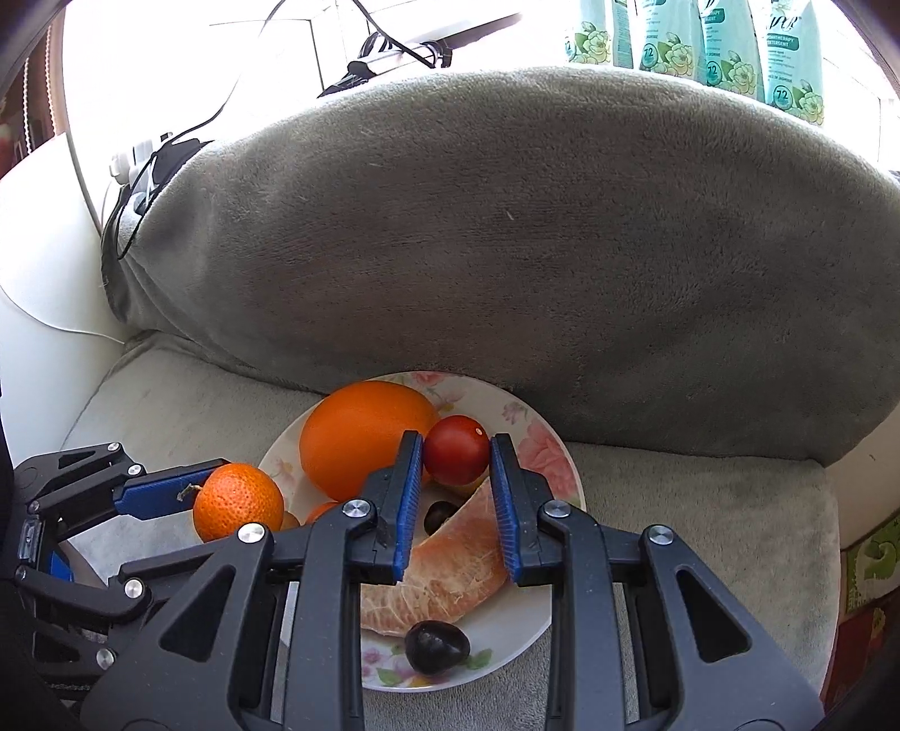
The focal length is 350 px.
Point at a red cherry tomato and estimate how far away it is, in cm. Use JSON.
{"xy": [457, 445], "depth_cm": 11.4}
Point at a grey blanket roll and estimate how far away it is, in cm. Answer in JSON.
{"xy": [664, 260], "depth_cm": 10.5}
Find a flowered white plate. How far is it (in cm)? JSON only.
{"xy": [513, 618], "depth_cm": 11.2}
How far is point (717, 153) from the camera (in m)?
0.072
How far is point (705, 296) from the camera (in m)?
0.105
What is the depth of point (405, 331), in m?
0.183
